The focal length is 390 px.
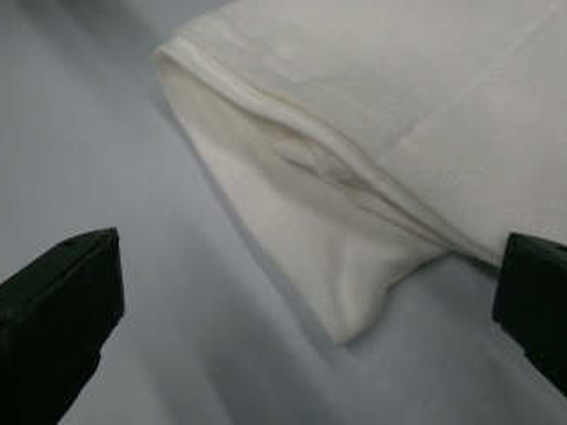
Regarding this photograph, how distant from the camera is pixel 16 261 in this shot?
13.4 centimetres

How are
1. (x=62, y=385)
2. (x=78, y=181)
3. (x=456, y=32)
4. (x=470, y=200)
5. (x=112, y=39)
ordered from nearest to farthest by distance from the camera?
1. (x=62, y=385)
2. (x=470, y=200)
3. (x=456, y=32)
4. (x=78, y=181)
5. (x=112, y=39)

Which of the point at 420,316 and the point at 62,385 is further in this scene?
the point at 420,316

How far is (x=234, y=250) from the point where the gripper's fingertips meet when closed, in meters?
0.03

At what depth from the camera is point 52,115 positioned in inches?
6.43

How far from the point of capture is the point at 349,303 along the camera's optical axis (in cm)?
10.5

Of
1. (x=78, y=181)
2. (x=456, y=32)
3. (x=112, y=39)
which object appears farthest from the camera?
(x=112, y=39)

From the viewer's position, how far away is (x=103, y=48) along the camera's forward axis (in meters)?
0.18

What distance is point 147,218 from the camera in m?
0.14

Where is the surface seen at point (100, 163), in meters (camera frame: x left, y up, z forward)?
(0.073, 0.019, 0.149)

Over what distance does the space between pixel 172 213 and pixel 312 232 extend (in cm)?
5.2

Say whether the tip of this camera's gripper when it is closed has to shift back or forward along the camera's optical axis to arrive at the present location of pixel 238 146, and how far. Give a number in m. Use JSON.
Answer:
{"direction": "forward", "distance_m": 0.022}

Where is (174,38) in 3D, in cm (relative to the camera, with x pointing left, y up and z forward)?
(3.9, 6.3, 13.6)

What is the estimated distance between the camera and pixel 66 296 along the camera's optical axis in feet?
0.22

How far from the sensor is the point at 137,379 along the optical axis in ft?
0.37

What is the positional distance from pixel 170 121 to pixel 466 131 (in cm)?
10.8

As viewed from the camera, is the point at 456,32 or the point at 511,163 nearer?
the point at 511,163

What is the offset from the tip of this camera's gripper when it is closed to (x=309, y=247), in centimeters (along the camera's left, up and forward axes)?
(-0.3, -0.2, 0.3)

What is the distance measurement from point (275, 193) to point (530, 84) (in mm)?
79

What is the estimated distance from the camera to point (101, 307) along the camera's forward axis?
0.08m

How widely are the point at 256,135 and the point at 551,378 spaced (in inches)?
3.98

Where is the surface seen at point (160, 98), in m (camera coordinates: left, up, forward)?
(0.052, 0.048, 0.160)

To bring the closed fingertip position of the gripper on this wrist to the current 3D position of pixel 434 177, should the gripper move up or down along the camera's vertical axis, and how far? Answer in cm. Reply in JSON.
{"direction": "up", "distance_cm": 1.7}

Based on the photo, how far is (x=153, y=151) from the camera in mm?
148

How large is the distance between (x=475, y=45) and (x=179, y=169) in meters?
0.11

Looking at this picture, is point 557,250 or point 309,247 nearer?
point 557,250

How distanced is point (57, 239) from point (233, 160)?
0.232ft
